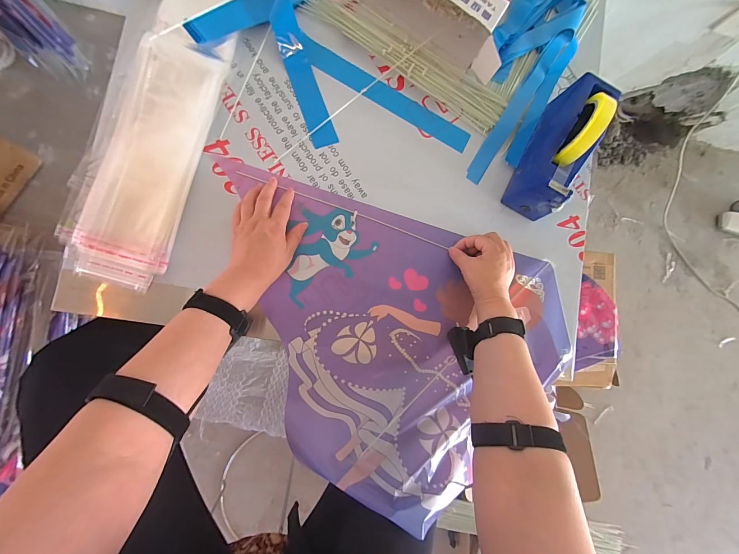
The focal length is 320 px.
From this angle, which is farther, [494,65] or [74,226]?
[494,65]

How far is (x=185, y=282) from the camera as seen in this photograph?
45.6 centimetres

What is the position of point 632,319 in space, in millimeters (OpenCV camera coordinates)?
(887, 145, 1065)

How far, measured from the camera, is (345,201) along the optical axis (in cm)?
50.0

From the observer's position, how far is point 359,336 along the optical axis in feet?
1.582

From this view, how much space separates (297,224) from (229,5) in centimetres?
34.4

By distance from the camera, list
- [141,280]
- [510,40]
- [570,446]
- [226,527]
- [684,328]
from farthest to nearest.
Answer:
[684,328], [570,446], [226,527], [510,40], [141,280]

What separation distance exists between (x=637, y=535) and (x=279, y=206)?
1.411 meters

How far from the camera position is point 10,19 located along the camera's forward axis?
70.4cm

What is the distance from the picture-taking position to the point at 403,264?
505 millimetres

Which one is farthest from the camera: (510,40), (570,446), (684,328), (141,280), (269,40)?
(684,328)

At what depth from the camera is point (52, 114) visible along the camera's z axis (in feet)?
2.837

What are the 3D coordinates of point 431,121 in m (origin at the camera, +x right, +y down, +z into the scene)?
(0.104, -0.263, 0.534)

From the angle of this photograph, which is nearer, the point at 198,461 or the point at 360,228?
the point at 360,228

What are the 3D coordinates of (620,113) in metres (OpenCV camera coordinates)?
(0.838, -0.546, 1.053)

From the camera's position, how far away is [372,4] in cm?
52.7

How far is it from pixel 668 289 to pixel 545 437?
1119 millimetres

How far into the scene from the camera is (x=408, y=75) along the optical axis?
0.518m

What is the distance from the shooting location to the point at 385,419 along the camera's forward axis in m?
0.461

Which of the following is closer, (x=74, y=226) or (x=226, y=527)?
(x=74, y=226)

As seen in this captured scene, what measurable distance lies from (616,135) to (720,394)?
0.922 m

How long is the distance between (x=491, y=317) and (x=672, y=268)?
1072mm

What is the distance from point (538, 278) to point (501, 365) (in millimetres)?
208
